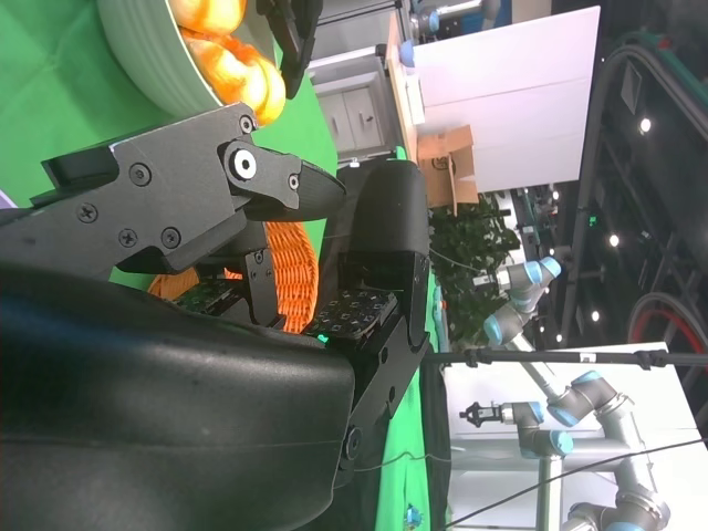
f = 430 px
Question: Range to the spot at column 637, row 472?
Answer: From the viewpoint of this photo, the spot at column 637, row 472 is 1.42 metres away.

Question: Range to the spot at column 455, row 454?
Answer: From the viewpoint of this photo, the spot at column 455, row 454 is 1.59 metres away.

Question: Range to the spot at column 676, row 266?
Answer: From the viewpoint of this photo, the spot at column 676, row 266 is 4.24 metres away.

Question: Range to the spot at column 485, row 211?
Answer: From the viewpoint of this photo, the spot at column 485, row 211 is 4.74 metres away.

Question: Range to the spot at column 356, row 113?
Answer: From the viewpoint of this photo, the spot at column 356, row 113 is 2.29 metres away.

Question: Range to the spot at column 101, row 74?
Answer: From the viewpoint of this photo, the spot at column 101, row 74 is 0.35 metres away.

